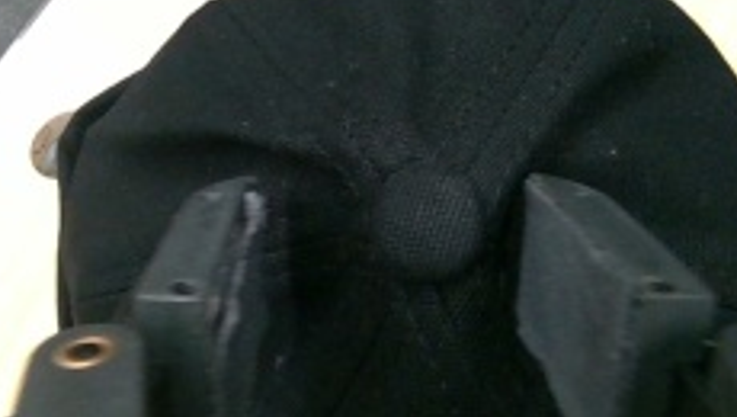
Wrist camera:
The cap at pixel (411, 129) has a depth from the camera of 0.107 metres.
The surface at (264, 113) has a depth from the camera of 0.115 metres.
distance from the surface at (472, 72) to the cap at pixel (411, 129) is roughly 0.016 metres
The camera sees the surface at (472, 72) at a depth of 0.113 metres.
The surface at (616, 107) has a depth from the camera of 0.115 metres.
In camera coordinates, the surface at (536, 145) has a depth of 0.104 metres.
